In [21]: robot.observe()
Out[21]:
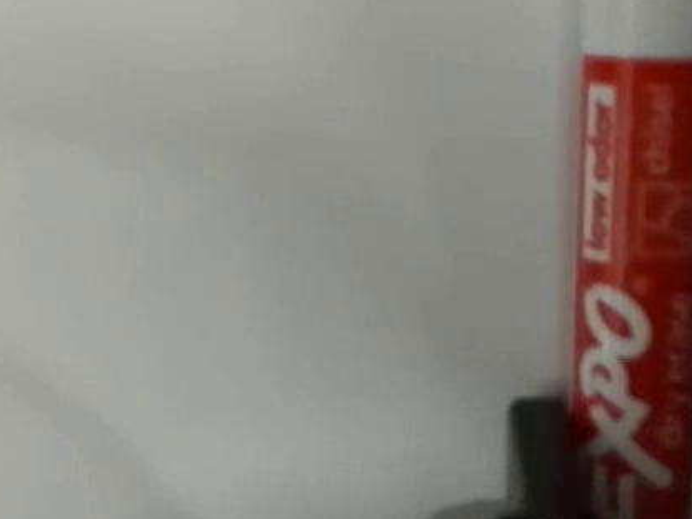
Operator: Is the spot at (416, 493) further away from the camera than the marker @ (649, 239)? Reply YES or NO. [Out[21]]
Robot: YES
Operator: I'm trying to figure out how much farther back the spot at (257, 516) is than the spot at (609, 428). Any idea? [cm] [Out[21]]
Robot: 3.5 cm
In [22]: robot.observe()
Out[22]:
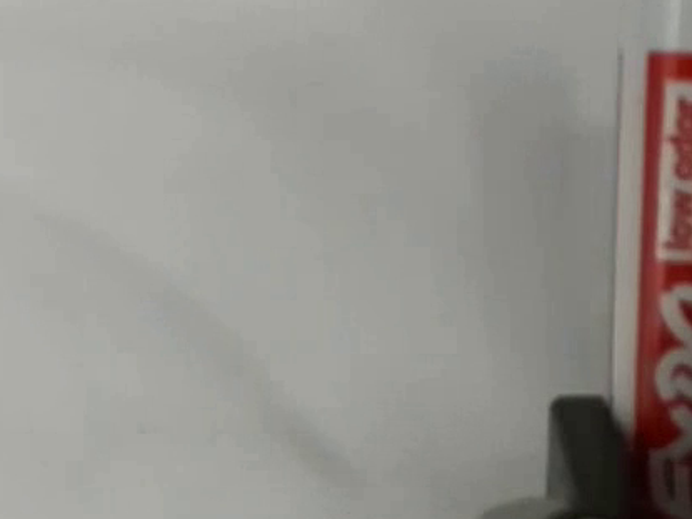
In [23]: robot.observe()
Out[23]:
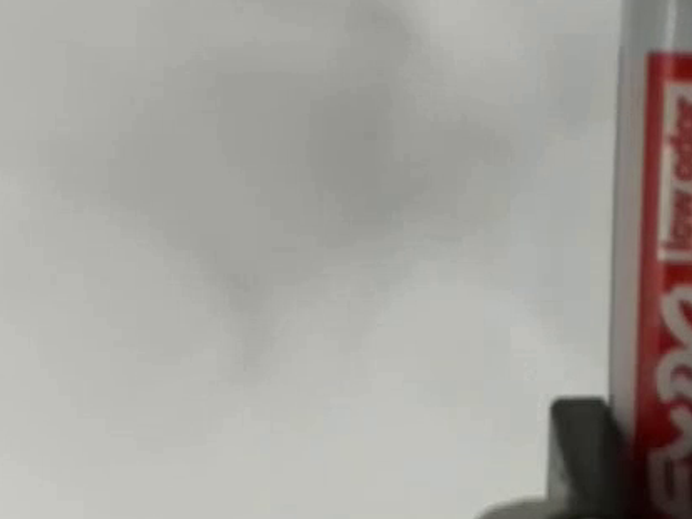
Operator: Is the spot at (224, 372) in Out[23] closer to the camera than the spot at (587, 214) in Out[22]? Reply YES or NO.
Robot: NO
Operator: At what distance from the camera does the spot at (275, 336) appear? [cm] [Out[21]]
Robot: 17.7 cm
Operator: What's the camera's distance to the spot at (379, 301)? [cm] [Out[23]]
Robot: 42.3 cm
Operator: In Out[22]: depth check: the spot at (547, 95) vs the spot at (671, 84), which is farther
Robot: the spot at (547, 95)
